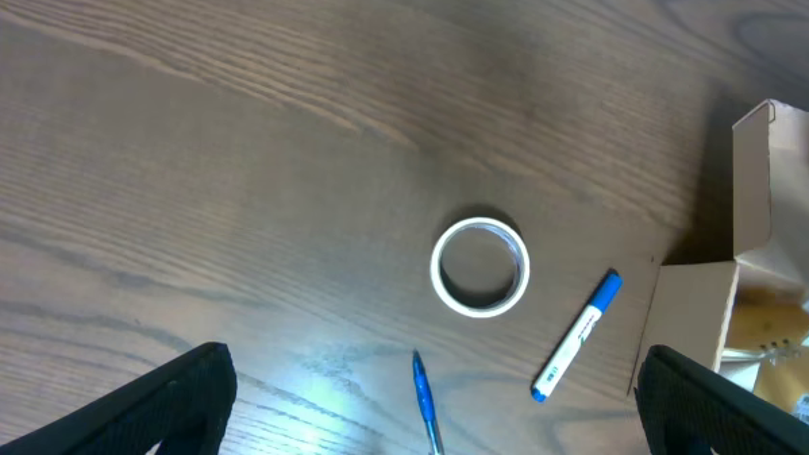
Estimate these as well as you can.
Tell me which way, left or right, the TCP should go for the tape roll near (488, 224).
The answer is right.

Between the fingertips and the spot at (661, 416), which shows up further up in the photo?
The fingertips are further up in the photo.

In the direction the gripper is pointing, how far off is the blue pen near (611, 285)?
Still 27.6 centimetres.

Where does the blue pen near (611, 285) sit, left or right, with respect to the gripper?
The answer is right.

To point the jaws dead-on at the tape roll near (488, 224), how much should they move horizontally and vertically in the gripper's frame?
You'd move 5.2 centimetres right and 12.1 centimetres down.

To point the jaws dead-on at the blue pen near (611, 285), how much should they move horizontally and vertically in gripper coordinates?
You'd move 17.1 centimetres right and 17.5 centimetres down.

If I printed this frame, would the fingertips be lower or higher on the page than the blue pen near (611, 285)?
The fingertips are lower in the frame.

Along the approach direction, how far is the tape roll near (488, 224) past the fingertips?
Close to 29.8 centimetres.

